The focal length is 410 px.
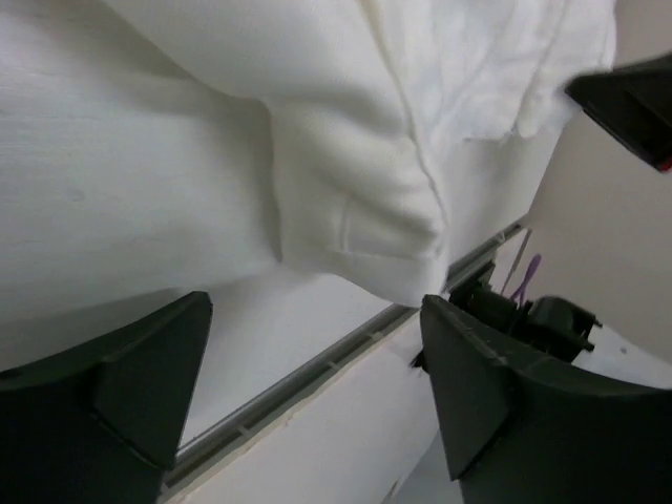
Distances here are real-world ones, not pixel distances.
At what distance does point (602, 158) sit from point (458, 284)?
35.8cm

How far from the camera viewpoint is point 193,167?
133mm

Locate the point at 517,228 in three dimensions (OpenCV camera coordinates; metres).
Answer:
(0.339, -0.050, 0.736)

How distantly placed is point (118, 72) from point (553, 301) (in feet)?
1.706

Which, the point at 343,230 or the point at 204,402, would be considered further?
the point at 204,402

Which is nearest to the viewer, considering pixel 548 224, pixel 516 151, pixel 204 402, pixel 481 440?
pixel 481 440

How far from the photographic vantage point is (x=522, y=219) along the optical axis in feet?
2.473

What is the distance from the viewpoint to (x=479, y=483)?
0.093 meters

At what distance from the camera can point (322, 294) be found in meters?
0.241

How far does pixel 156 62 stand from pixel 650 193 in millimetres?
739

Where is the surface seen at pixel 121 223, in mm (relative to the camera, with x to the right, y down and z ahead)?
(-61, -10, 121)

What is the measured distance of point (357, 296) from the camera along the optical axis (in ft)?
0.929

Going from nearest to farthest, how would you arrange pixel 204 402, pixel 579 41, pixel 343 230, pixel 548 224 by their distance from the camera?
pixel 343 230, pixel 204 402, pixel 579 41, pixel 548 224

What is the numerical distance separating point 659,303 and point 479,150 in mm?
531

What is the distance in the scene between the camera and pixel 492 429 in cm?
8.5

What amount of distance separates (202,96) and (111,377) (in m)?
0.084

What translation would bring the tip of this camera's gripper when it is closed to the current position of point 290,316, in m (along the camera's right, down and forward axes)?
(-0.015, 0.016, 0.073)

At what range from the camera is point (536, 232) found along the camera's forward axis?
749 mm

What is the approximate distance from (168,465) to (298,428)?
17.9 centimetres

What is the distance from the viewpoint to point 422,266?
0.165m

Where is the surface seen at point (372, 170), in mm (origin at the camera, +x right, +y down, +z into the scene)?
(15, -28, 136)

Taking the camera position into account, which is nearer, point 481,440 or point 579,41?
point 481,440

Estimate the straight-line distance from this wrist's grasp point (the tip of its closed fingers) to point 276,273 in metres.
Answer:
0.050

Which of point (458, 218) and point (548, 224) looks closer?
point (458, 218)

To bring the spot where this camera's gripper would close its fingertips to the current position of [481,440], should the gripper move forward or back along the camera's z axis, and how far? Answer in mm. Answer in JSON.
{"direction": "back", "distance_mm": 58}

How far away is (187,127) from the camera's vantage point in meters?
0.125

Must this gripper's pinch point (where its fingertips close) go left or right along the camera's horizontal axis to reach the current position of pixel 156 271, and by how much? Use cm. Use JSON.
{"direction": "left", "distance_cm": 5.2}
